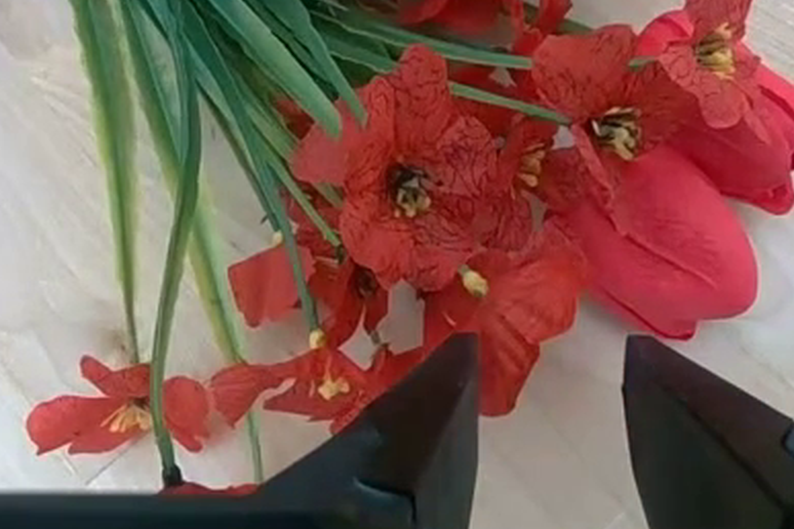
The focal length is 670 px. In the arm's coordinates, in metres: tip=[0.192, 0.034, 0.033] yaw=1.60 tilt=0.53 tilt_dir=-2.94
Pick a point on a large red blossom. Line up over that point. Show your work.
Large red blossom: at (91, 423)
Spot straight below the gripper: (556, 357)
Error right in the picture ≈ -0.099 m
Error up in the picture ≈ -0.014 m
Picture right, in the arm's axes = (cos(yaw), sin(yaw)) = (cos(1.60), sin(1.60)) = (-0.029, 1.000)
Picture up, in the arm's axes = (-sin(yaw), cos(yaw)) = (-1.000, -0.029)
Move = error right * picture right + error up * picture up = -0.099 * (-0.029, 1.000) + (-0.014) * (-1.000, -0.029) = (0.017, -0.099) m
New position = tip + move = (0.192, 0.034) + (0.017, -0.099) = (0.209, -0.065) m
Length of the move = sqrt(0.017^2 + (-0.099)^2) = 0.100 m
Lined up to begin with (within 0.02 m)? 0.100 >= 0.02, so no
